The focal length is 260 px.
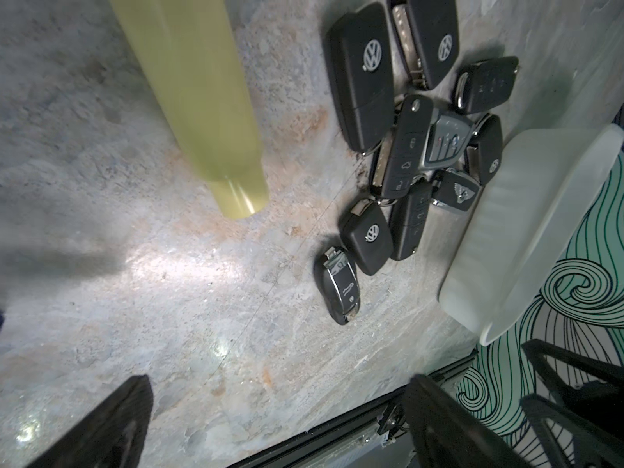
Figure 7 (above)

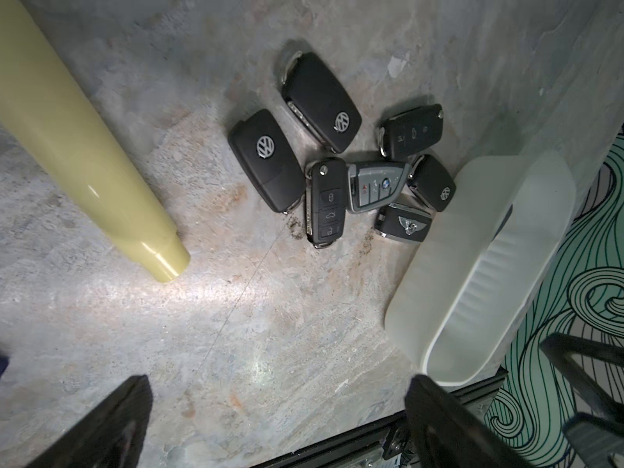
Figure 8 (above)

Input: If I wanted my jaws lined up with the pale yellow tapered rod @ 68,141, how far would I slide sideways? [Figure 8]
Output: Roughly 0.089 m to the left.
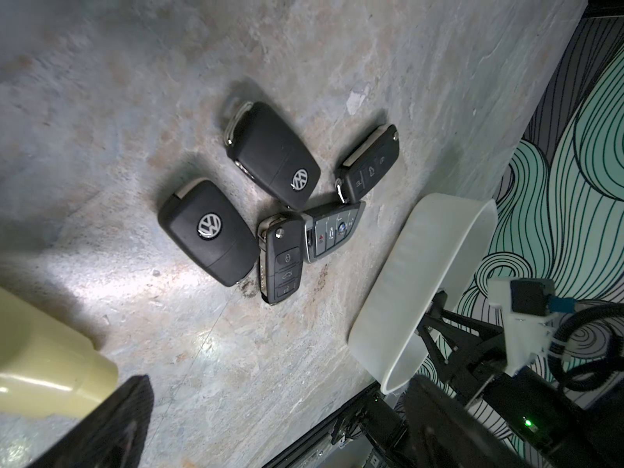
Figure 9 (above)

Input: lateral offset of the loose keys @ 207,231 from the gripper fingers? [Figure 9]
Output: That's 0.034 m to the left.
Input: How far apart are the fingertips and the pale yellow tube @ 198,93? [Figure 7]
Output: Estimated at 0.098 m.
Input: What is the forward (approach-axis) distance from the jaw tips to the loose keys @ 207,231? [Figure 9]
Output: It's 0.056 m.
